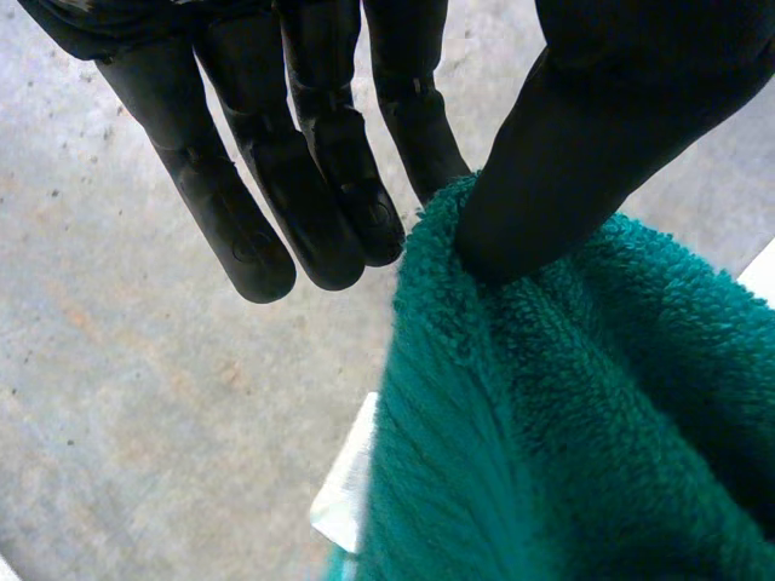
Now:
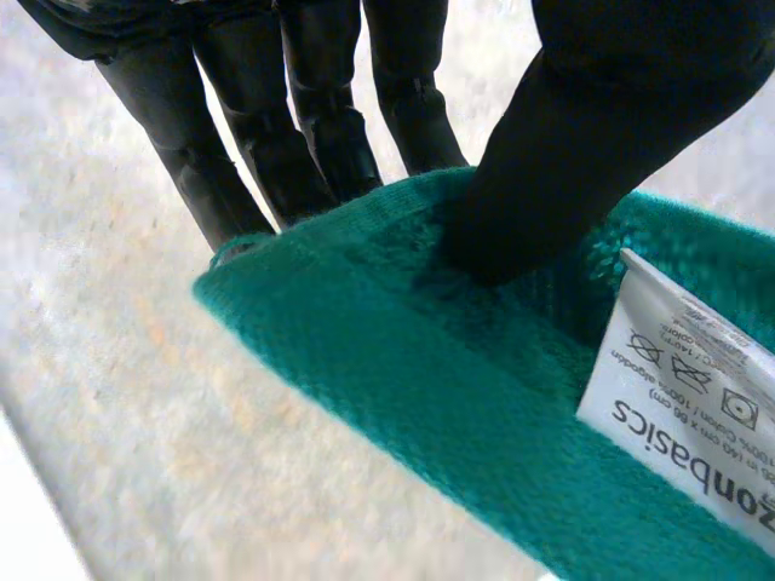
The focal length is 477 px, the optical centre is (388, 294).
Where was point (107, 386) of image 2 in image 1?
[26, 379]
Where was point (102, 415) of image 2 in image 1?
[23, 413]
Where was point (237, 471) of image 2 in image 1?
[188, 449]
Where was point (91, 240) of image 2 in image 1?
out of view
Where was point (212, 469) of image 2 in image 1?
[159, 451]
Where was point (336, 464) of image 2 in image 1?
[295, 425]
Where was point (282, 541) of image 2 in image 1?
[248, 515]
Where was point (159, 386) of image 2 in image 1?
[85, 371]
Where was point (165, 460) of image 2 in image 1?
[104, 450]
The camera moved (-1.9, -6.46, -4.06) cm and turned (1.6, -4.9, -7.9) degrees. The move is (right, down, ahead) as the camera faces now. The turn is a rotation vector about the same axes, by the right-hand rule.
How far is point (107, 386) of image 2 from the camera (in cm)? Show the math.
Match in image 1: (26, 379)
Lens distortion: small
With the camera's turn undone = (26, 379) rotated by (-1.6, 4.9, 7.9) degrees = (77, 342)
Shift in y = 342 - 386 = -44 px
Pixels from centre = 342 - 294 = 48 px
Depth = (focal length · move down - pixels from centre · move ahead) / shift = (477 · (-6.46) - 48 · (-4.06)) / (-44) = (-3081.42 - (-194.88)) / (-44) = -2886.54 / (-44) = 65.6 cm
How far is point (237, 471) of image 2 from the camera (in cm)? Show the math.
Match in image 1: (188, 449)
Lens distortion: small
With the camera's turn undone = (188, 449) rotated by (-1.6, 4.9, 7.9) degrees = (213, 433)
Shift in y = 433 - 471 = -38 px
Pixels from centre = 433 - 294 = 139 px
Depth = (focal length · move down - pixels from centre · move ahead) / shift = (477 · (-6.46) - 139 · (-4.06)) / (-38) = (-3081.42 - (-564.34)) / (-38) = -2517.08 / (-38) = 66.2 cm
